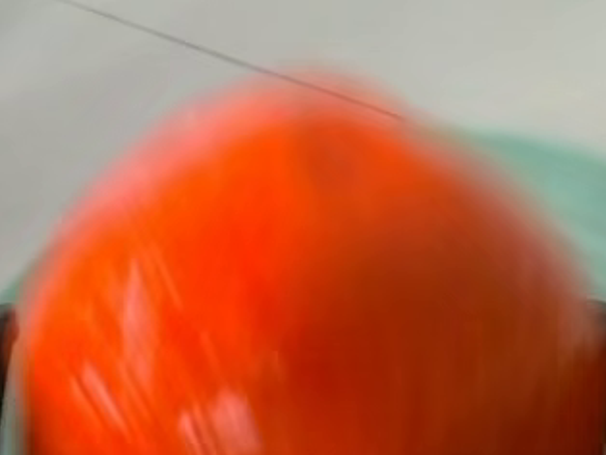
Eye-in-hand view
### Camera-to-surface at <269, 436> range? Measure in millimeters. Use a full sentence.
Along the camera's viewing axis, the surface at <269, 436> is 63 mm out.

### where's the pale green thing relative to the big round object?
It's behind the big round object, partly hidden by it.

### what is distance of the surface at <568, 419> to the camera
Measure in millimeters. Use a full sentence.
The picture puts the surface at <568, 419> at a depth of 75 mm.

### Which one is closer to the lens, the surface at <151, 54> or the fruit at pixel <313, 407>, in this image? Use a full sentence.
Between the surface at <151, 54> and the fruit at pixel <313, 407>, the one closer to the camera is the fruit at pixel <313, 407>.

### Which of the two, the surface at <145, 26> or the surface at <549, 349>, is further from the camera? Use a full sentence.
Of the surface at <145, 26> and the surface at <549, 349>, the camera is farther from the surface at <145, 26>.

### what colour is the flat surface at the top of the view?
light grey

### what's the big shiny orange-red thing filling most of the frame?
It looks like a round fruit, maybe a tomato, but it's too blurry to be sure.

